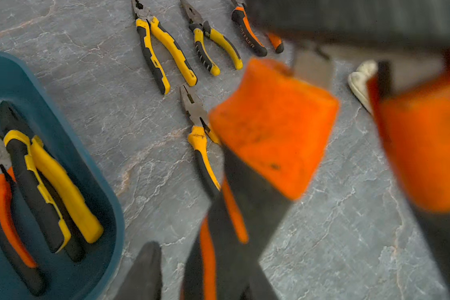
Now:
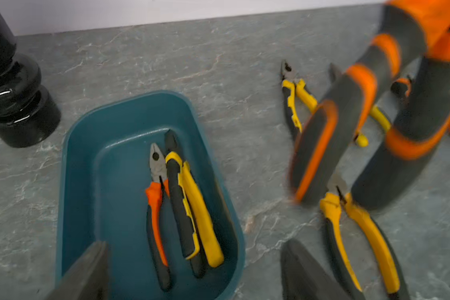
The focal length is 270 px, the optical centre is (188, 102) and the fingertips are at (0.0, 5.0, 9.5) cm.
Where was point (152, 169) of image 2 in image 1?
out of view
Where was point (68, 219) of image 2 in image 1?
out of view
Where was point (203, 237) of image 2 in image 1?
[75, 216]
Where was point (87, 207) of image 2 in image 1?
out of view
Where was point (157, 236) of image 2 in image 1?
[13, 239]
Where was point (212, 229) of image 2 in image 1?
[84, 203]
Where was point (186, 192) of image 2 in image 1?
[42, 173]
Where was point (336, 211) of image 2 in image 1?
[203, 140]
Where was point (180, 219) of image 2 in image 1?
[38, 210]
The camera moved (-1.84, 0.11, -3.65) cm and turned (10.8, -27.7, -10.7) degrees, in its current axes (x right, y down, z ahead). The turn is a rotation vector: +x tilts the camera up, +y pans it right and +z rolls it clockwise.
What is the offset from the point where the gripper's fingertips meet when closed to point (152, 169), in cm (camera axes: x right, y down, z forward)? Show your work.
In image 1: out of view, so can't triangulate
Depth ~ 34.9 cm
Right of the camera ~ -4.7 cm
Down from the camera ~ 8.0 cm
From the fingertips = (right, down, depth) - fingertips = (-4.7, 8.0, 34.9) - (0.0, 5.0, 9.5) = (-4.7, 3.0, 25.4) cm
Between the fingers? no
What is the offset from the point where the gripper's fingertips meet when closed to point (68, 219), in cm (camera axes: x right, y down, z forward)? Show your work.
In image 1: out of view, so can't triangulate
Depth ~ 27.3 cm
Right of the camera ~ -12.2 cm
Down from the camera ~ 11.1 cm
From the fingertips = (right, down, depth) - fingertips = (-12.2, 11.1, 27.3) - (0.0, 5.0, 9.5) = (-12.2, 6.1, 17.8) cm
Between the fingers? no
